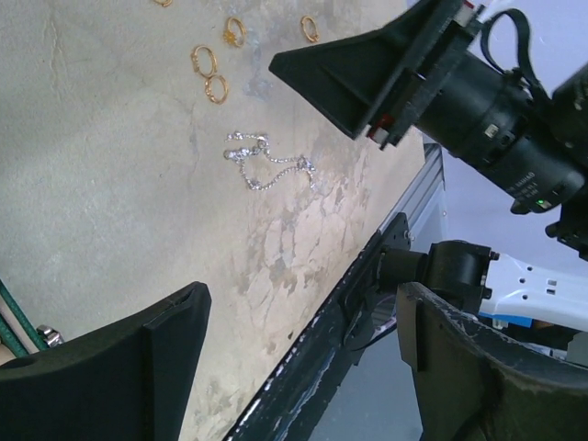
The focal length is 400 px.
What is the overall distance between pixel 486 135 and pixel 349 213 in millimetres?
280

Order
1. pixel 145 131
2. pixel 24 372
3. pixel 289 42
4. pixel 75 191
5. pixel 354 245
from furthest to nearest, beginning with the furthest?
pixel 354 245 → pixel 289 42 → pixel 145 131 → pixel 75 191 → pixel 24 372

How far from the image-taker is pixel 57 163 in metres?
0.223

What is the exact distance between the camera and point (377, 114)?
24.1 centimetres

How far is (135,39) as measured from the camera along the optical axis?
0.821 ft

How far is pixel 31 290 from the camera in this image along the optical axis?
0.220m

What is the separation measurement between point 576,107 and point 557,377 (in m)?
0.174

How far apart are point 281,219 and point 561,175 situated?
0.779 ft

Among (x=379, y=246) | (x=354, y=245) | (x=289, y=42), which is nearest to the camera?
(x=289, y=42)

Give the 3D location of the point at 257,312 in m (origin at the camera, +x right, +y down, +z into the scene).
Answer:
(-0.032, 0.085, 0.366)

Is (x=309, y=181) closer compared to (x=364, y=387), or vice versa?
(x=309, y=181)

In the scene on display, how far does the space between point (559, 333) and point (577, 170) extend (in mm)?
1141

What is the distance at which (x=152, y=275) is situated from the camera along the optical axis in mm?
276

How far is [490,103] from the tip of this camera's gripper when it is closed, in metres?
0.143

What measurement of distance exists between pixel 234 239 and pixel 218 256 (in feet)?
0.071

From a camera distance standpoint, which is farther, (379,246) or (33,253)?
(379,246)

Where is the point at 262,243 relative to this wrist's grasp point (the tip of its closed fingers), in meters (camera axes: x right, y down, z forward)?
(-0.033, -0.006, 0.213)

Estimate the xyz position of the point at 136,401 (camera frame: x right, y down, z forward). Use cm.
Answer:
(-3.6, 4.2, 9.3)

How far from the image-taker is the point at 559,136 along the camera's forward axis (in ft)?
0.634

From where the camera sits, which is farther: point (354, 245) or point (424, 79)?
point (354, 245)

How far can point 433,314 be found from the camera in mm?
108

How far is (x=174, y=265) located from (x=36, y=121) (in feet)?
0.399

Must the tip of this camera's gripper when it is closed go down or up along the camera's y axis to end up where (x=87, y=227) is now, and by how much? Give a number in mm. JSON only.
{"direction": "up", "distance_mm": 22}

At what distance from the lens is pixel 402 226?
59.6 cm

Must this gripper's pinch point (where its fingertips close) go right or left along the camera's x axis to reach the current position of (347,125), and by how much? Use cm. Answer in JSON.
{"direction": "right", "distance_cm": 3.0}

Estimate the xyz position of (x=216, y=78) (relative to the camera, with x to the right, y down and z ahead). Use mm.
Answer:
(-57, -106, 302)

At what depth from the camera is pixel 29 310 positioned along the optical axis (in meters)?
0.220
